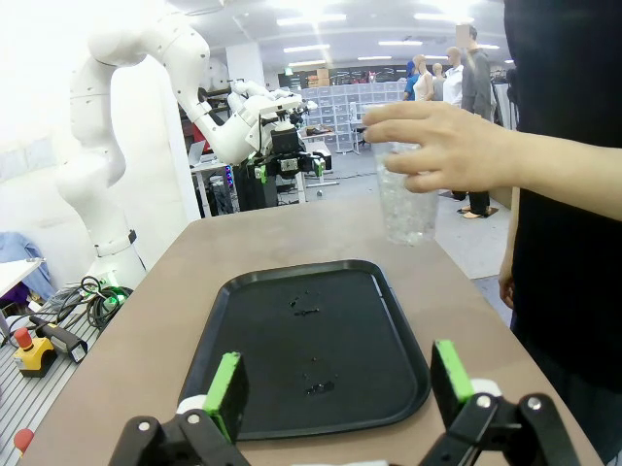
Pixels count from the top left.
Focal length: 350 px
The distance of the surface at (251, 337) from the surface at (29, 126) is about 7.5 ft.
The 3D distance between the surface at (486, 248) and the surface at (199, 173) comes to 8.4 ft.
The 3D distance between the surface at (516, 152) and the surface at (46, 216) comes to 8.4 ft.
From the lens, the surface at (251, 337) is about 1.4 ft away.
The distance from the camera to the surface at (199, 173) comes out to 10.2 ft.
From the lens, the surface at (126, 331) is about 1.6 ft away.
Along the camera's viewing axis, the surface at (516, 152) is 0.9 ft out.
